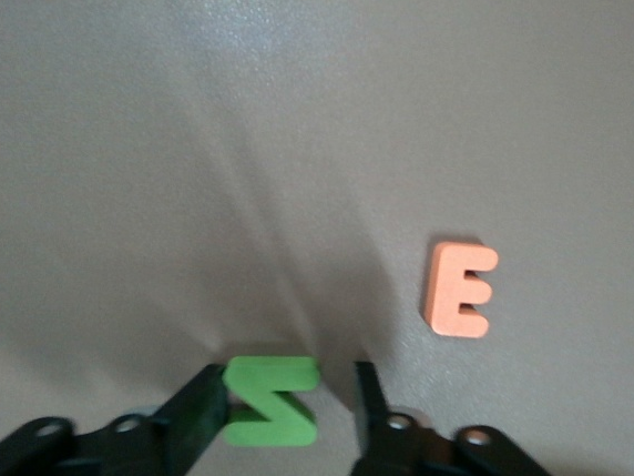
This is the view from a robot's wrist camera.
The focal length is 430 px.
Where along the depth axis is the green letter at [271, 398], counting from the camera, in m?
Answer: approx. 0.143 m
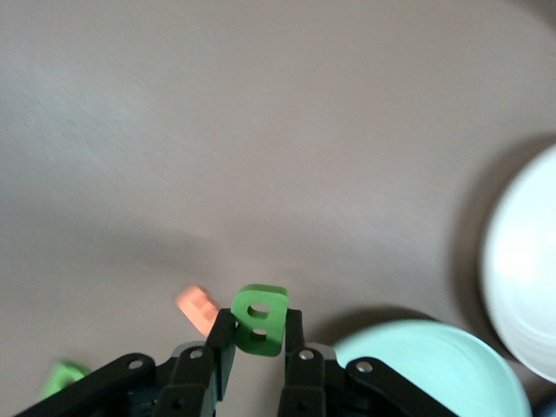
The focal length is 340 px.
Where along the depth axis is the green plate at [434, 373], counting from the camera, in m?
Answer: approx. 0.260 m
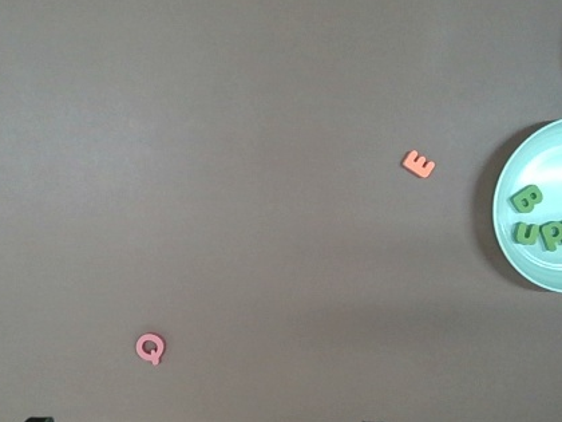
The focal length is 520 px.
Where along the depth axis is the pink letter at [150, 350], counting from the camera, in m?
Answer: approx. 0.601 m
